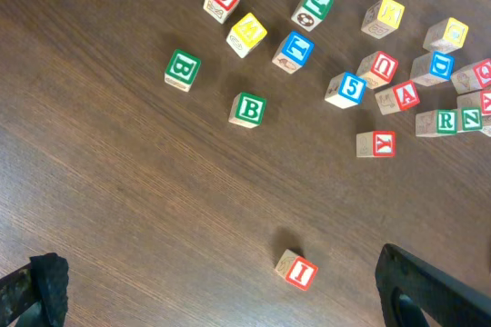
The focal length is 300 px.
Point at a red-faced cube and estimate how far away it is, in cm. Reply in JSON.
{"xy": [375, 142], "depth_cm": 34.8}
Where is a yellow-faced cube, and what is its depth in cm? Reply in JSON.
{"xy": [445, 36], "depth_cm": 36.5}
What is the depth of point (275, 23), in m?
0.362
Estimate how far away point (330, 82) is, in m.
0.372
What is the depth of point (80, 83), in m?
0.325
